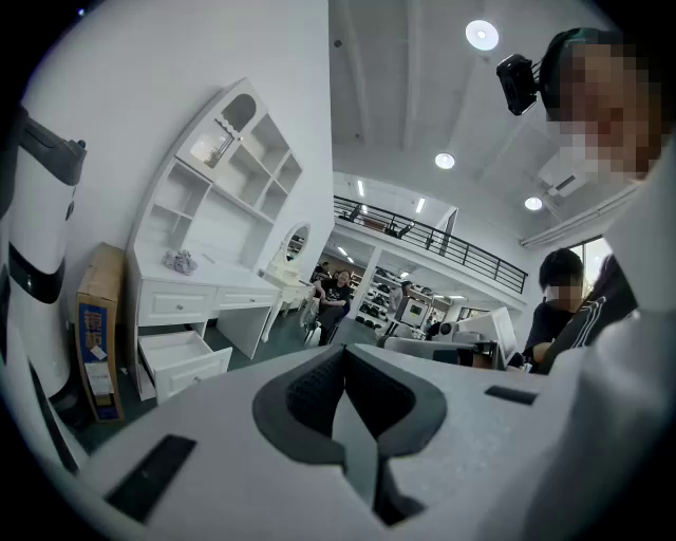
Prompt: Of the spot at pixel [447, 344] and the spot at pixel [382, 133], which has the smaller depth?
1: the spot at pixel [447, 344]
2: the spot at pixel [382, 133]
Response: 1

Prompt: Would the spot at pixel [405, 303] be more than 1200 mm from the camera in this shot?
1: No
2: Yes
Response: 2

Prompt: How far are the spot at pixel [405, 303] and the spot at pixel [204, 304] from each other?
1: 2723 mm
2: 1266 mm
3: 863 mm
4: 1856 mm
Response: 1

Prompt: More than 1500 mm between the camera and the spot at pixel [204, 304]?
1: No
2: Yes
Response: 1

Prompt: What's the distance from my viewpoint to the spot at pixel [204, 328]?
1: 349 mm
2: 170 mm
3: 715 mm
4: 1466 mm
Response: 3

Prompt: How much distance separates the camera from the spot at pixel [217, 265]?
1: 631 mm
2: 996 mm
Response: 2

